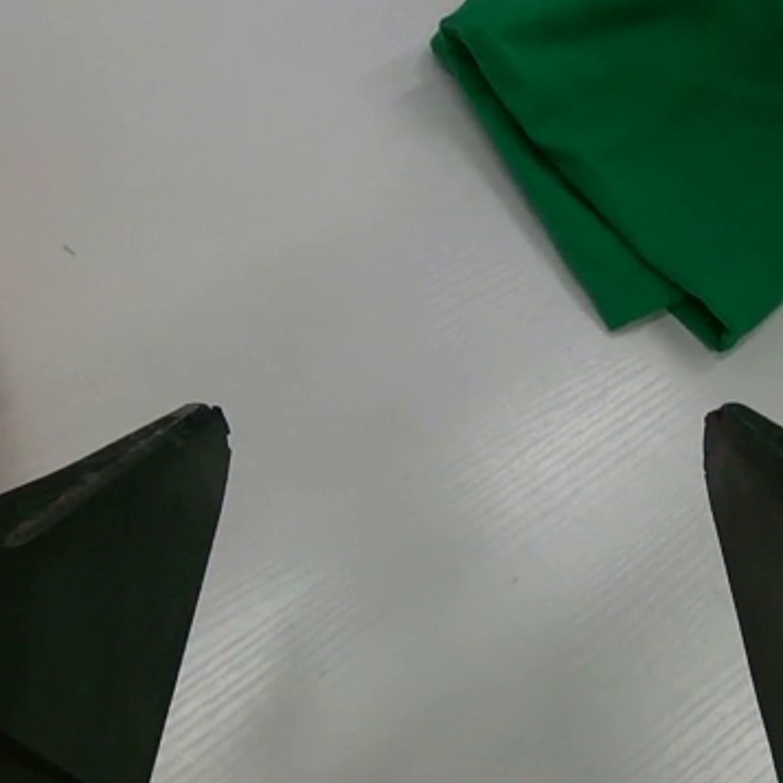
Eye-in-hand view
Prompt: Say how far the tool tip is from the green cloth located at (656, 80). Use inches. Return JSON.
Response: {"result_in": 12.1}

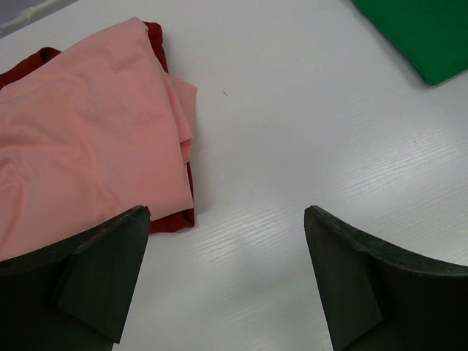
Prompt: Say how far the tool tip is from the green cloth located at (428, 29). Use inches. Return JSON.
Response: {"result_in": 12.9}

